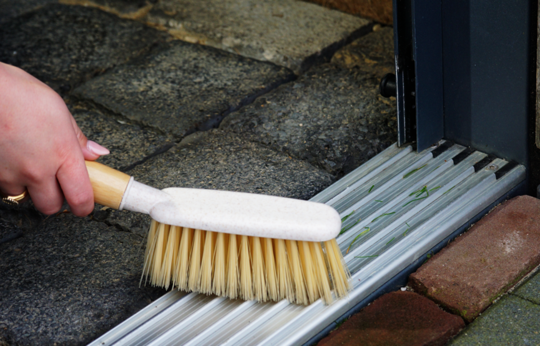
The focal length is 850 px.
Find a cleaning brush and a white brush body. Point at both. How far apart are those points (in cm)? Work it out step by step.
Cleaning brush: at (232, 240), depth ≈ 61.5 cm
White brush body: at (236, 212), depth ≈ 60.4 cm
Gap in the image plane ≈ 2.1 cm
Depth gap = 61.5 - 60.4 = 1.1 cm
Straight-line distance = √(gap in the image plane² + depth gap²) = √(2.1² + 1.1²) = 2.4 cm
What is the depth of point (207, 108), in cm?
89.8
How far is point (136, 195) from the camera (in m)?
0.616
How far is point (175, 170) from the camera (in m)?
0.797
